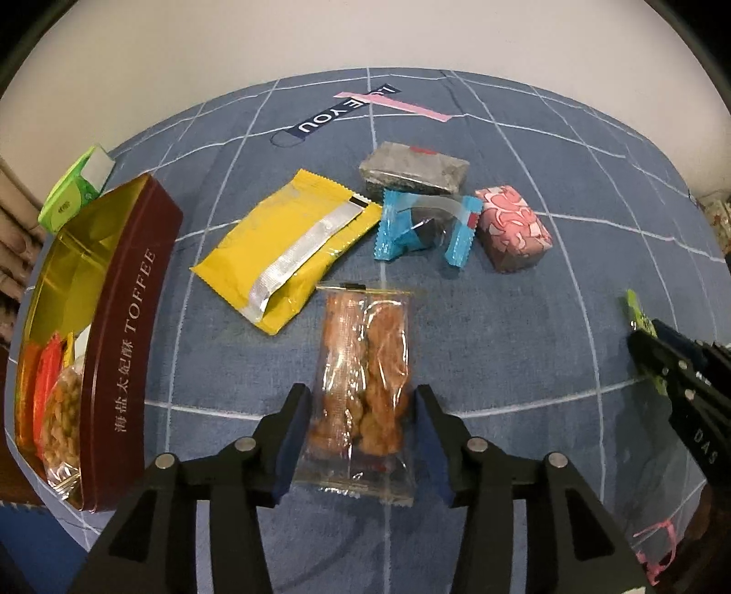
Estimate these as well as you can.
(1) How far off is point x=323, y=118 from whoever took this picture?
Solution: 22.0 cm
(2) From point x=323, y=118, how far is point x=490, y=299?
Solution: 22.5 cm
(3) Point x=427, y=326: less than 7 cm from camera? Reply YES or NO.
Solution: NO
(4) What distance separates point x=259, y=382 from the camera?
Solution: 13.3 cm
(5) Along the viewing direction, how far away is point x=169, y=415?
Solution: 12.9 cm
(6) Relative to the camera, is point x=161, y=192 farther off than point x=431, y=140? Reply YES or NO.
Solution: NO
